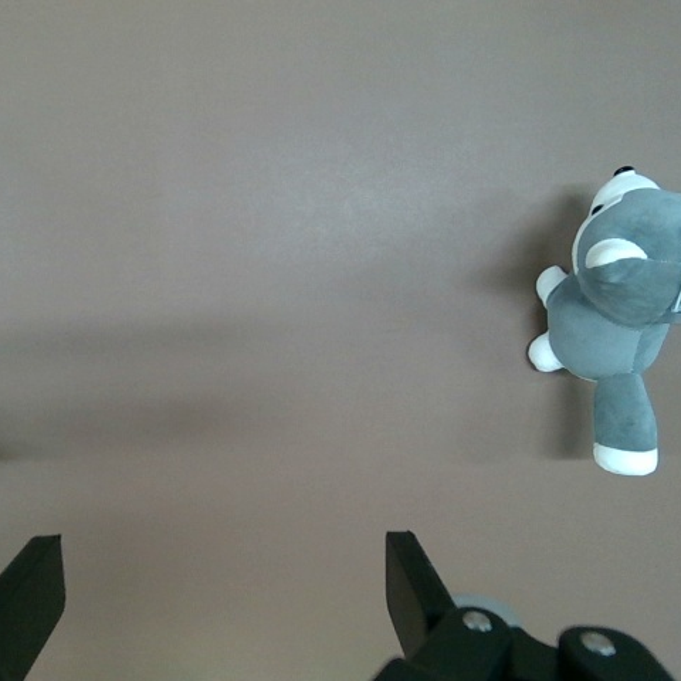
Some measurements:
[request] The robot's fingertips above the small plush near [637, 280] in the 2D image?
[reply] No.
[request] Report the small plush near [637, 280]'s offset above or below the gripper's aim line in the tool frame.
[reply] Shift 78 mm up.
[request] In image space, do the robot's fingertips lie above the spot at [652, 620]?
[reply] Yes.
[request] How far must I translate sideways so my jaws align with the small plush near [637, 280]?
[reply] About 315 mm right.
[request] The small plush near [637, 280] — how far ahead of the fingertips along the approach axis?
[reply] Approx. 280 mm.
